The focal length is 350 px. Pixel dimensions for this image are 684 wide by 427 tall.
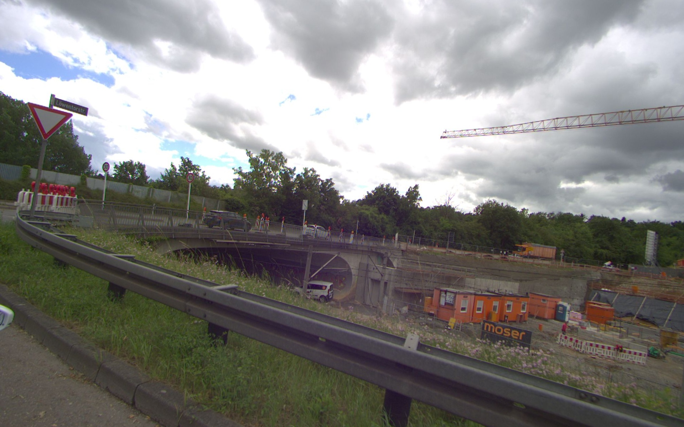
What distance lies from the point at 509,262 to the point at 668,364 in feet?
84.7

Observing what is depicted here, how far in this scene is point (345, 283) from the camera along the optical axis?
38253 millimetres

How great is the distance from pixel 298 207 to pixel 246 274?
549 inches

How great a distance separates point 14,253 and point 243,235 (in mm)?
17793

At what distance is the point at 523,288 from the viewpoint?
5181 centimetres

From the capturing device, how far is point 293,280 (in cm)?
3941

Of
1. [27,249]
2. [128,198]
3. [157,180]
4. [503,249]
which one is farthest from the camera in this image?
[503,249]

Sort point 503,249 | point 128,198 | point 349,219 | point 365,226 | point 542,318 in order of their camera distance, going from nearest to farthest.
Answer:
point 128,198, point 542,318, point 349,219, point 365,226, point 503,249

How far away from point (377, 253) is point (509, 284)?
19544 mm

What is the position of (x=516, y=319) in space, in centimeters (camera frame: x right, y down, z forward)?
(1935, 1039, 3943)

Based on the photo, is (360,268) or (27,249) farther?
(360,268)

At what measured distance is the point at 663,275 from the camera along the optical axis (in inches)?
2569

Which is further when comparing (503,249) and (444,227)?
(503,249)

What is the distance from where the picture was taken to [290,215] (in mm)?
50683

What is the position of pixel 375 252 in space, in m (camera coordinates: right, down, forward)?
(3.71, 3.28, 41.00)

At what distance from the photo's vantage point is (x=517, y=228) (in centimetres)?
7309

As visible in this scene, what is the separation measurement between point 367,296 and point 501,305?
14.7 meters

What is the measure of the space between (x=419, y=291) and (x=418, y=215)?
3210 centimetres

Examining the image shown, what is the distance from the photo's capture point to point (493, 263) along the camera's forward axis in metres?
53.4

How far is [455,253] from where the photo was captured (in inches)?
2290

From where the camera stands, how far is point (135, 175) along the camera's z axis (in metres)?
71.5

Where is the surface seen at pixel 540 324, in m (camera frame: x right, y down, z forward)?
(20.46, 10.16, 36.45)

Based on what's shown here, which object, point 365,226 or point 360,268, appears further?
point 365,226
